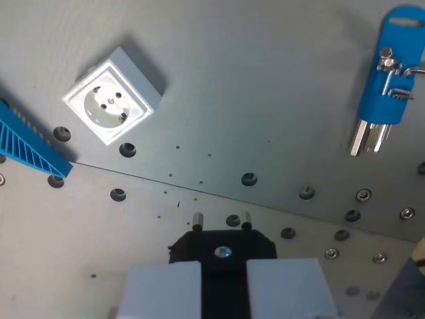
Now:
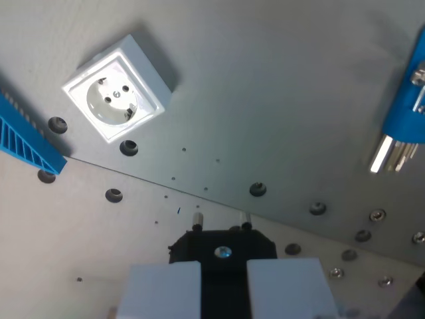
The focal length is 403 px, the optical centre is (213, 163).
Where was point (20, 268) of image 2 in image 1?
[38, 269]
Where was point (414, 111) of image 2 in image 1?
[383, 95]
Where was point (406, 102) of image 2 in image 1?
[375, 87]
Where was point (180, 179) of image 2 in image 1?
[177, 175]
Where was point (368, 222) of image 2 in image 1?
[355, 202]
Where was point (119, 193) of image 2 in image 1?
[122, 192]
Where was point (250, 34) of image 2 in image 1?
[227, 38]
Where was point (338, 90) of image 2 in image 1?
[312, 81]
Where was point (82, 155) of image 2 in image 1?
[86, 159]
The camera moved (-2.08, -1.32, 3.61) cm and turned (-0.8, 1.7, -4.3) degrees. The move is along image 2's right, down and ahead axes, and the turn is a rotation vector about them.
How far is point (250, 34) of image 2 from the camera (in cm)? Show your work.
Match in image 1: (227, 38)
Lens distortion: small
With the camera's turn undone = (227, 38) rotated by (0.8, -1.7, 4.3) degrees = (225, 33)
Shift in x = 225 − 250 = -25 px
Pixels from centre = 225 − 213 = 12 px
Depth = (focal length × move right − pixels from centre × move ahead) / shift = (403 × (-2.08) − 12 × 3.61) / (-25) = (-838.24 − 43.32) / (-25) = -881.56 / (-25) = 35.3 cm
